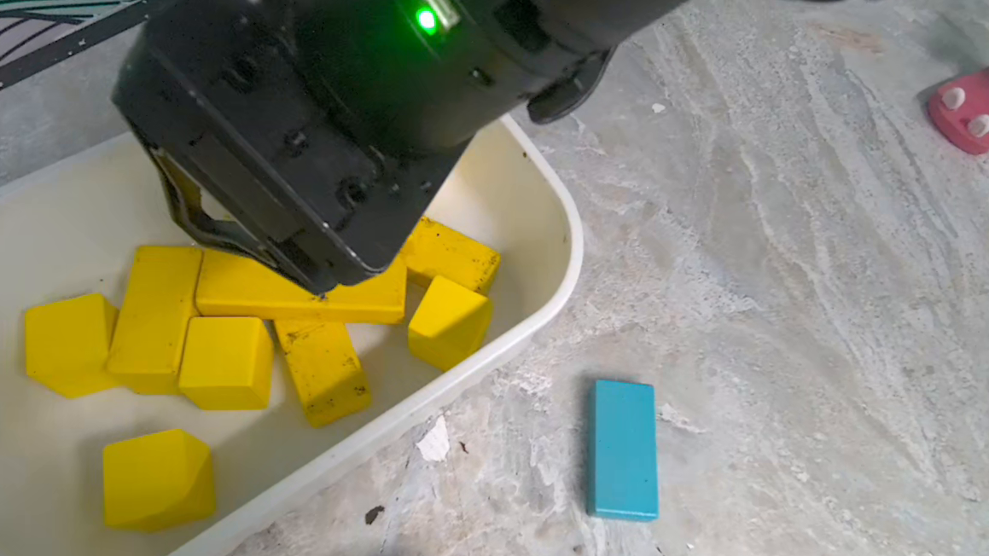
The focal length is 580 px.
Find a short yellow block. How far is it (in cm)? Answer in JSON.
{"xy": [450, 321], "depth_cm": 26.2}
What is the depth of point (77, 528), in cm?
22.2
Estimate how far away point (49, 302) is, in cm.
25.7
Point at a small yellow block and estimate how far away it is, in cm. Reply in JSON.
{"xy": [154, 471], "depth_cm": 22.4}
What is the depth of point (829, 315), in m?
0.32
